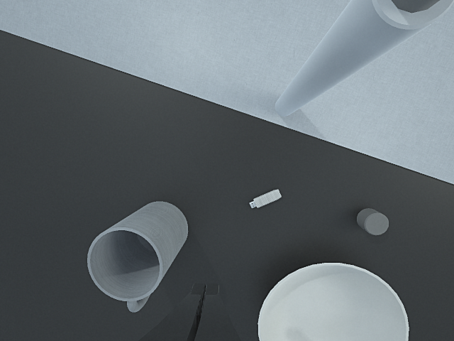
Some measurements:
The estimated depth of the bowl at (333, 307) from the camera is 306 mm.
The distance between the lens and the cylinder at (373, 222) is 271 mm.
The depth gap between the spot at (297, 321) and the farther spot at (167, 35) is 760 mm.
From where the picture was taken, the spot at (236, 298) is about 321 mm away.
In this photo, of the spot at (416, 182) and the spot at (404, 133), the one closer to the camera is the spot at (416, 182).
